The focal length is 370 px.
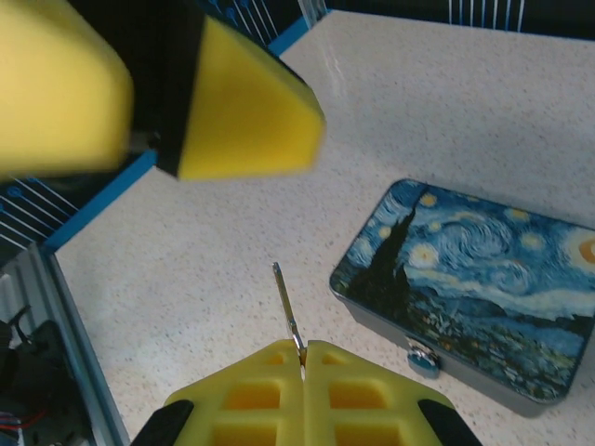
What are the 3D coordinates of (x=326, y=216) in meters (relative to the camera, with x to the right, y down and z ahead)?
(0.034, -0.012, 0.443)

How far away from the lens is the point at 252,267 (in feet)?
1.452

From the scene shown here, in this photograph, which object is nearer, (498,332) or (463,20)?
(498,332)

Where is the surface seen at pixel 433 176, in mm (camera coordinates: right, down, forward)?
(156, -59, 420)

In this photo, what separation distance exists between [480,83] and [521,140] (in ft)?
0.388

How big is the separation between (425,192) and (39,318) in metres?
0.566

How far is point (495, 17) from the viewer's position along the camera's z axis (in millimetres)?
529

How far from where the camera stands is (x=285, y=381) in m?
0.071

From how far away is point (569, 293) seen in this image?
0.775 ft

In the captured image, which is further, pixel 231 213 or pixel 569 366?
pixel 231 213

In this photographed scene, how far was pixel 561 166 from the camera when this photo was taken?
36.9 centimetres

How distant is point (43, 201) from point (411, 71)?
2.159 feet

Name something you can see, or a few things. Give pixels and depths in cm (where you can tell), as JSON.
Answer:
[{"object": "key", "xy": [286, 308]}, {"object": "padlock", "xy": [424, 359], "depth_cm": 28.3}]

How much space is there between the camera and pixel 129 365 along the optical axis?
16.79 inches

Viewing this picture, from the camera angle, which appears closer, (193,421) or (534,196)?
(193,421)

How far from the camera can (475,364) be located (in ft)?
0.767

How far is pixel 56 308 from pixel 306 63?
574 mm

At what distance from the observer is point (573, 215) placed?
1.106 feet
